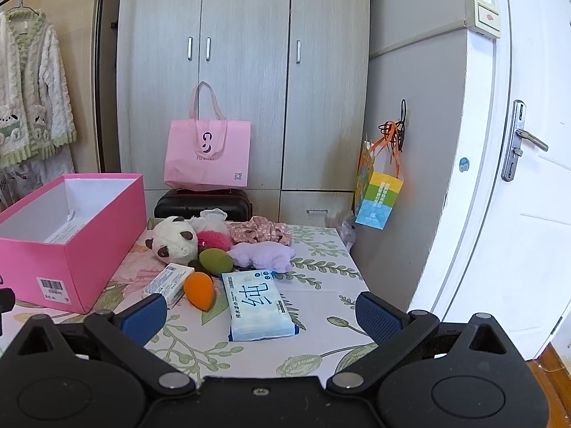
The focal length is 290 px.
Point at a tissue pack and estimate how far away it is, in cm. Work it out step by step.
Location: (259, 304)
Endpoints: (229, 309), (282, 301)
Size in pixels = √((282 − 229)² + (309 − 301)²) = 54 px
Actual size ≈ 6.8 cm
Distance = focal length × actual size ÷ size in pixels = 290 × 6.8 ÷ 54 = 36.5 cm
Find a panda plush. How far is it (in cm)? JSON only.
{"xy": [174, 241], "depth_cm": 42.9}
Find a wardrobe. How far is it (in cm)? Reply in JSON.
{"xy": [243, 67], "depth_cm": 102.5}
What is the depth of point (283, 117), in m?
1.127
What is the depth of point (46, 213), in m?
0.476
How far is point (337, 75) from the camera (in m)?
1.059
